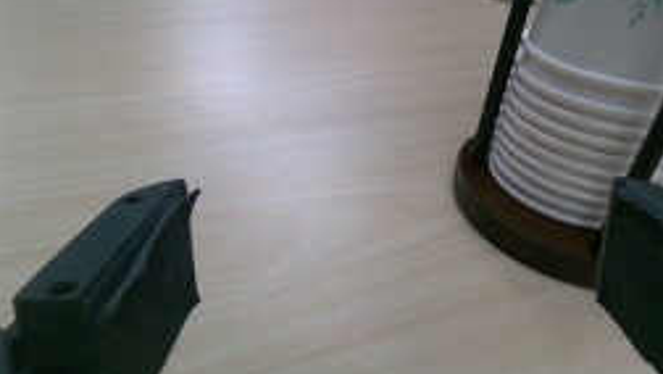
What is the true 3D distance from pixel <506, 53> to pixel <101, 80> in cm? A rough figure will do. 21cm
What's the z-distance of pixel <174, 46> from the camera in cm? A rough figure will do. 36cm
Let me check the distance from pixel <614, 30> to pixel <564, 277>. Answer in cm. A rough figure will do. 8cm
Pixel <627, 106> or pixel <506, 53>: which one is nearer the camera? pixel <627, 106>
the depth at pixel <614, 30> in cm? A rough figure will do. 17cm
